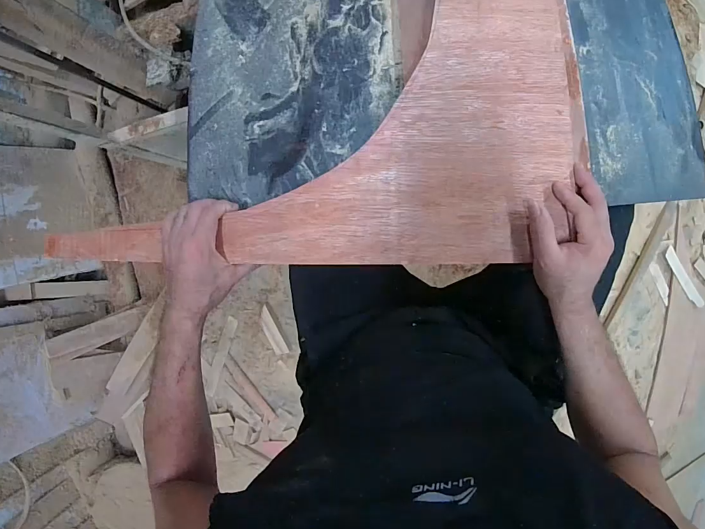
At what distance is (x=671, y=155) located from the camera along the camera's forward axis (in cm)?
36.0

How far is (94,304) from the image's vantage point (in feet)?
3.776

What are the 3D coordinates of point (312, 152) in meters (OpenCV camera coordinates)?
(-0.049, -0.128, 0.445)

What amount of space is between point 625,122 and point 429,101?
250mm

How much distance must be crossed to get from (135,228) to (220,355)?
825 millimetres

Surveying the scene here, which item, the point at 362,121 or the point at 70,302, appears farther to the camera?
the point at 70,302

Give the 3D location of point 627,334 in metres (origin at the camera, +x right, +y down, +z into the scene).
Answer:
(0.863, 0.241, 1.018)

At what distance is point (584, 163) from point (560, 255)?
125 mm

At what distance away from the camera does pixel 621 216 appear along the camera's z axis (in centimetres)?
41.1

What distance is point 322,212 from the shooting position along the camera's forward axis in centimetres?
41.6

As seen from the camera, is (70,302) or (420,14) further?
(70,302)

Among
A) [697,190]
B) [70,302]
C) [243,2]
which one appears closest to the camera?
[697,190]

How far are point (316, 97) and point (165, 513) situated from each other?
0.474 metres

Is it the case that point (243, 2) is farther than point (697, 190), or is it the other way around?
point (243, 2)

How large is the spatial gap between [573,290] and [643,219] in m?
0.931

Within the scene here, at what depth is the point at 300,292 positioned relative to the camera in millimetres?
631

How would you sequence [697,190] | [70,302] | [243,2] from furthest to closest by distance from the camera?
[70,302] > [243,2] > [697,190]

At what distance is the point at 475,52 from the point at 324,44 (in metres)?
0.186

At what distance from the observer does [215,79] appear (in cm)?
46.0

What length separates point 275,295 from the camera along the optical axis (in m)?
1.183

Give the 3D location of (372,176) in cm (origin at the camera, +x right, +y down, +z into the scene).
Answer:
(2.0, -9.2, 40.4)

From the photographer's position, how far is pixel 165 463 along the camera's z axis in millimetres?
344

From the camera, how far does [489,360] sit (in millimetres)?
425
